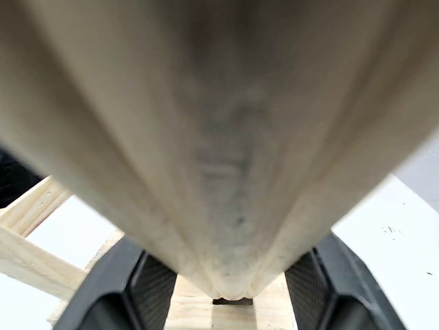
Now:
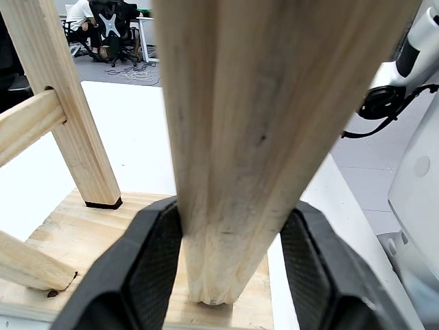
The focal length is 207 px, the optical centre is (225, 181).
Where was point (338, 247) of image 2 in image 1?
on the gripper
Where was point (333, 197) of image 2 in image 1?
[391, 196]
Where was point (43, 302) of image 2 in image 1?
out of view
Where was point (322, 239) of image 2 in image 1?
on the gripper
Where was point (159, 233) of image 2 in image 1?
on the gripper
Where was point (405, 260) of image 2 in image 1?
out of view
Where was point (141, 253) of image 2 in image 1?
on the gripper
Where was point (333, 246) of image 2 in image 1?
on the gripper
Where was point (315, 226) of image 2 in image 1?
on the gripper
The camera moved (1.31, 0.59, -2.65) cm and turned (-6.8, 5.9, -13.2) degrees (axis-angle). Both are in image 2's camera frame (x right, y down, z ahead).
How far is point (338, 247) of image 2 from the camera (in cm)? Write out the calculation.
Same point in image 1: it moves with the camera, so can't triangulate
Depth by eye ~ 6.0 cm
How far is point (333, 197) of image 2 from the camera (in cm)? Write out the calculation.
Same point in image 1: (391, 196)
Lens distortion: small
Corrected for the turn = (391, 196) rotated by (6.8, -5.9, 13.2) degrees = (353, 204)
Shift in x = 353 - 333 = 20 px
Pixels from centre = 353 - 225 = 128 px
Depth = (focal length * move right - pixels from centre * move ahead) / shift = (207 * 1.31 - 128 * (-2.65)) / 20 = (271.17 - (-339.2)) / 20 = 610.37 / 20 = 30.5 cm
